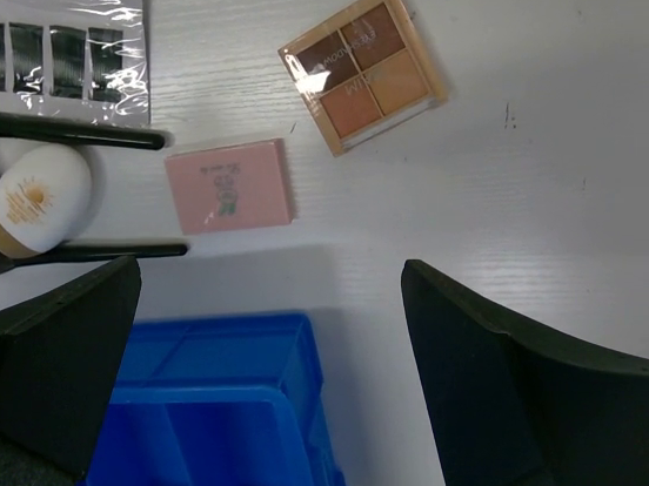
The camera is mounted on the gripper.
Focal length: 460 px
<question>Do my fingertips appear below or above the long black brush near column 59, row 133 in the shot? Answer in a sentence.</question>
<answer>In the shot, the fingertips are below the long black brush near column 59, row 133.</answer>
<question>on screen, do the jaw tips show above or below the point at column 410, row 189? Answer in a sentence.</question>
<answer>The jaw tips appear below the point at column 410, row 189 in the 2D image.</answer>
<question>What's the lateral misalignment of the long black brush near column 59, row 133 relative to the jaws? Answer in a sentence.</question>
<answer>For the fingers to line up with the long black brush near column 59, row 133, the hand should shift 143mm to the left.</answer>
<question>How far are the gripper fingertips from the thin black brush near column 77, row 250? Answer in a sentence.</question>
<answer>The thin black brush near column 77, row 250 is located 232mm from the end effector's fingertips.</answer>
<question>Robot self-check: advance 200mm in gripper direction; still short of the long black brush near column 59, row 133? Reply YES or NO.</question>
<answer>NO</answer>
